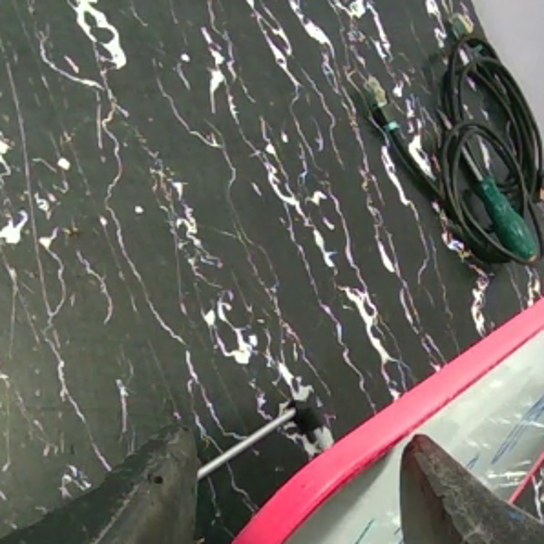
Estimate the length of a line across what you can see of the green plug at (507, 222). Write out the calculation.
Actual size ≈ 8.6 cm
Endpoints: (481, 178), (529, 258)
Size in pixels = √((529 - 481)² + (258 - 178)²) = 93 px
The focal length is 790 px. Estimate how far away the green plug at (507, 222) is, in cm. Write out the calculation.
Distance = focal length × actual size / size in pixels = 790 × 8.6 / 93 = 73.1 cm
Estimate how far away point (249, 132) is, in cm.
53.5
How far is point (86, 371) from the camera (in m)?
0.396
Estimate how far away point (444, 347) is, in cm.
64.1
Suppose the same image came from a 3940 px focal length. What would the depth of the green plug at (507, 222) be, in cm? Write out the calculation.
Distance = focal length × actual size / size in pixels = 3940 × 8.6 / 93 = 364.3 cm
